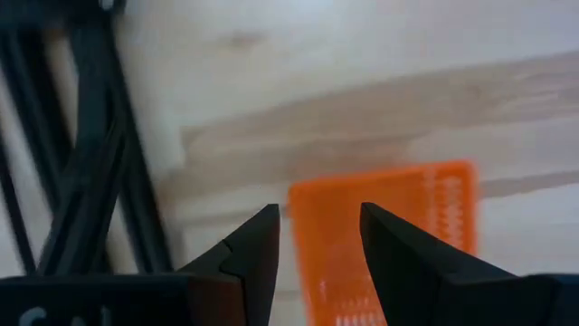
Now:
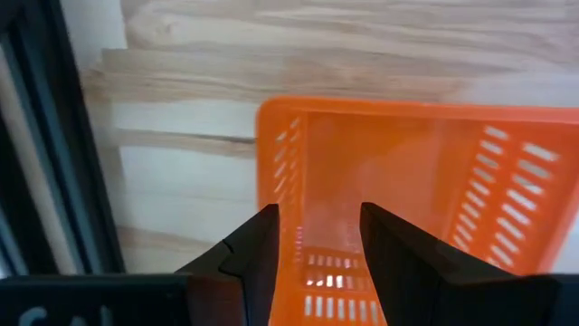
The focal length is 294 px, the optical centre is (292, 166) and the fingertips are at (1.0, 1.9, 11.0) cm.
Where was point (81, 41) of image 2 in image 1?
[156, 166]
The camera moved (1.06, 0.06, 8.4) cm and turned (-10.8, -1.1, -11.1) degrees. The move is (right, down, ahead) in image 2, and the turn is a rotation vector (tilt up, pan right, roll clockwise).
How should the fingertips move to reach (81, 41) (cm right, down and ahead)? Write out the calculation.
Match in image 1: (156, 166)
Lens distortion: small
Without the rotation = (156, 166) rotated by (10.8, 1.1, 11.1) degrees = (167, 84)
Shift in x = 167 - 81 = 86 px
Pixels from centre = 167 - 292 = -125 px
Depth = (focal length * move right - pixels from centre * move ahead) / shift = (294 * 1.06 - (-125) * 8.4) / 86 = (311.64 - (-1050)) / 86 = 1361.64 / 86 = 15.8 cm
Right of the camera ≈ -11.5 cm
Down from the camera ≈ -6.8 cm
Offset = (right, down, depth) - fingertips = (-11.5, -6.8, 15.8) - (1.0, 1.9, 11.0) = (-12.5, -8.7, 4.8) cm
Would the fingertips close on that exact spot? no
